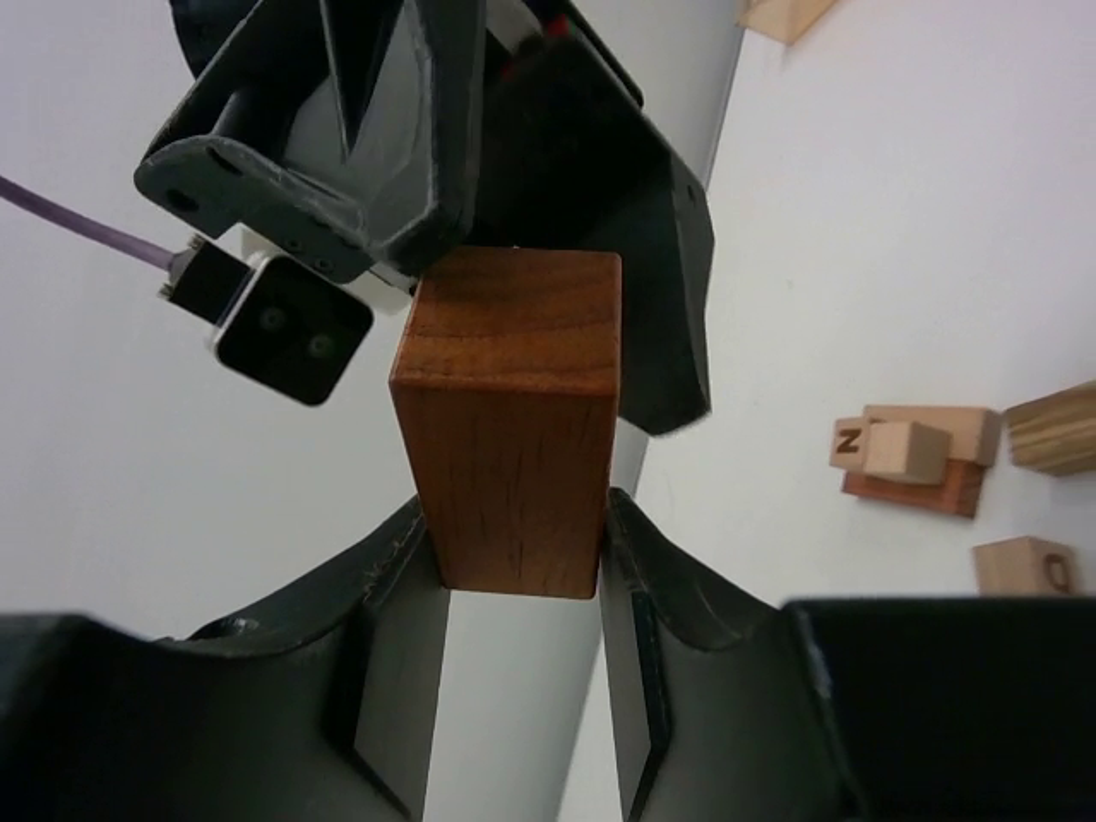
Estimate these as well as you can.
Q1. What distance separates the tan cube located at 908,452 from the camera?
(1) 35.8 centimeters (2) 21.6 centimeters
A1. 1

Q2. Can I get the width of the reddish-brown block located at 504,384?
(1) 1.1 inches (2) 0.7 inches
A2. 1

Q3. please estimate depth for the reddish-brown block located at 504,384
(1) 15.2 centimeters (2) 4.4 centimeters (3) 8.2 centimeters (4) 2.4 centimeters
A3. 3

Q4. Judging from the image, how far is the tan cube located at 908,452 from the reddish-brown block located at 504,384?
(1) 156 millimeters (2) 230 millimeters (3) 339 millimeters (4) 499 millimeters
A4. 3

